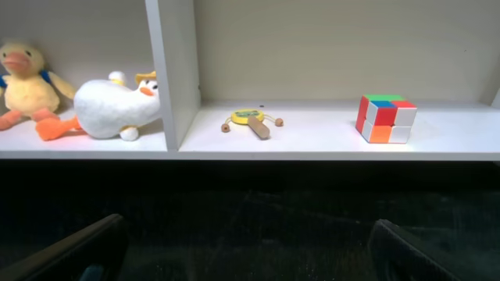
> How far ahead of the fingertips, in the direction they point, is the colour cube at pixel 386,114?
approx. 226 millimeters
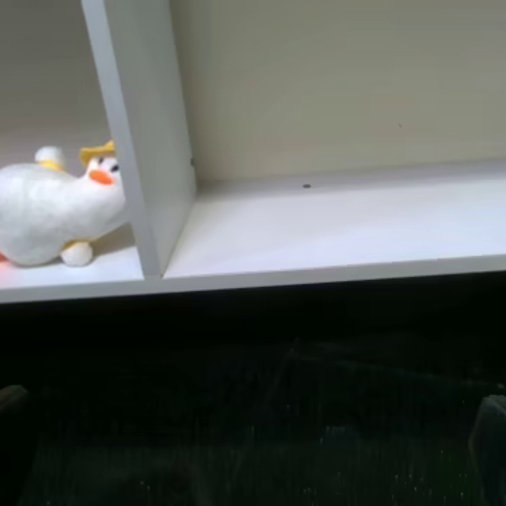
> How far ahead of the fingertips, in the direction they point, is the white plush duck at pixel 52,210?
approx. 230 millimeters
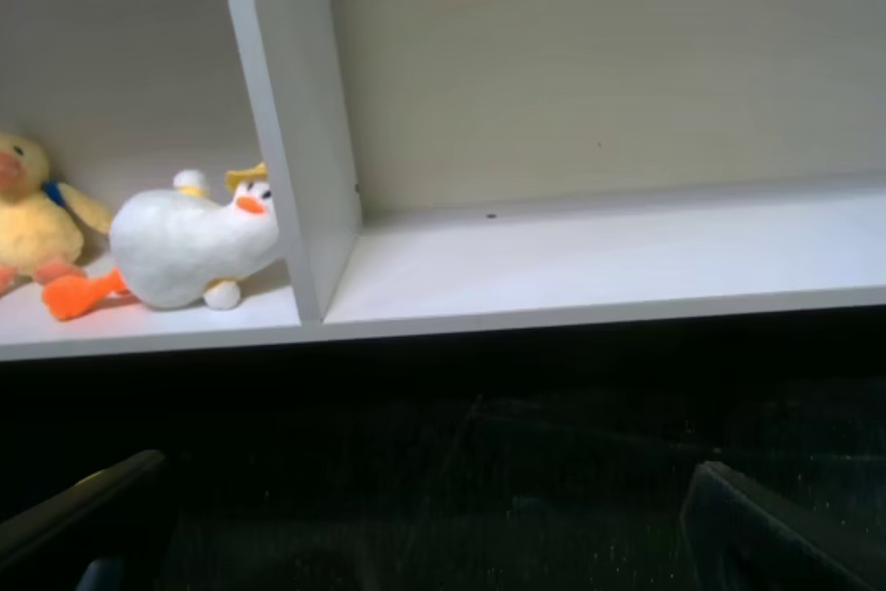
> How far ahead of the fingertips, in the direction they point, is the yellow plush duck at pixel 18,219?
approx. 303 millimeters
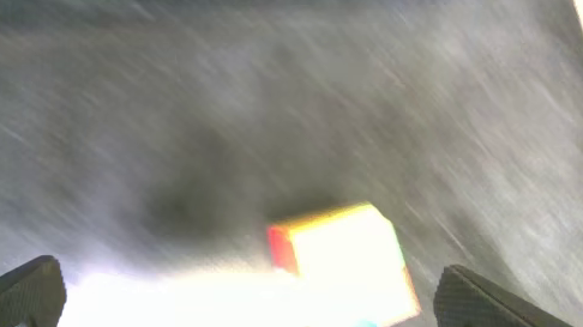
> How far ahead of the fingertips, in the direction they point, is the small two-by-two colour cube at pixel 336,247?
approx. 97 millimeters
